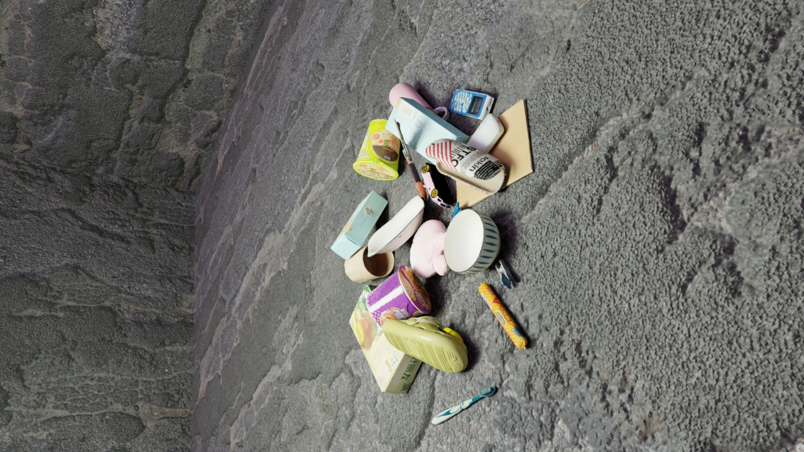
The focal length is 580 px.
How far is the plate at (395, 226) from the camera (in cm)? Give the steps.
Edges: (368, 257), (424, 205)
Real size across the view: about 16.7 cm
Size in the image = sqrt((424 - 368)^2 + (257 - 205)^2) = 76 px
Depth = focal length * real size / size in the image = 580 * 16.7 / 76 = 127.4 cm
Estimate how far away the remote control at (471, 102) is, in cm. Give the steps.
Edges: (451, 99), (491, 108)
Real size across the view: about 8.3 cm
Size in the image = sqrt((491 - 451)^2 + (108 - 99)^2) = 41 px
Depth = focal length * real size / size in the image = 580 * 8.3 / 41 = 117.4 cm
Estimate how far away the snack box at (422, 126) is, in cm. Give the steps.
Edges: (400, 98), (464, 142)
Real size across the view: about 16.0 cm
Size in the image = sqrt((464 - 400)^2 + (142 - 98)^2) = 78 px
Depth = focal length * real size / size in the image = 580 * 16.0 / 78 = 119.0 cm
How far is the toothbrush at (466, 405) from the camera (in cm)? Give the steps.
Edges: (431, 423), (497, 387)
Real size across the view: about 13.4 cm
Size in the image = sqrt((497 - 431)^2 + (423 - 387)^2) = 75 px
Depth = focal length * real size / size in the image = 580 * 13.4 / 75 = 103.6 cm
